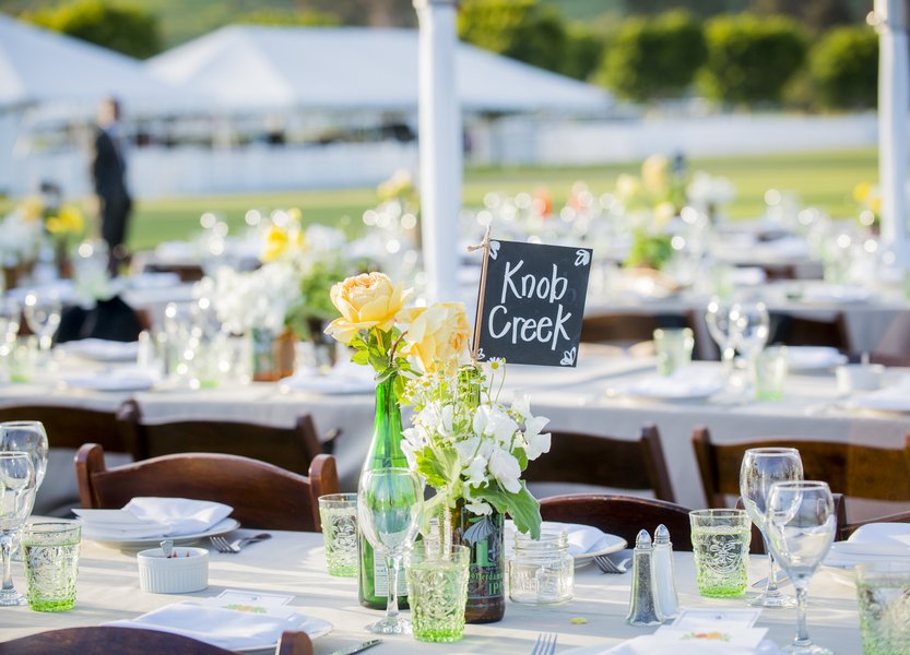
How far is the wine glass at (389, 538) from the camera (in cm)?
334.9
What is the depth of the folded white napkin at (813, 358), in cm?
762.2
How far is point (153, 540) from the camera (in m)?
4.299
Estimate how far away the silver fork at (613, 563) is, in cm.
395.6
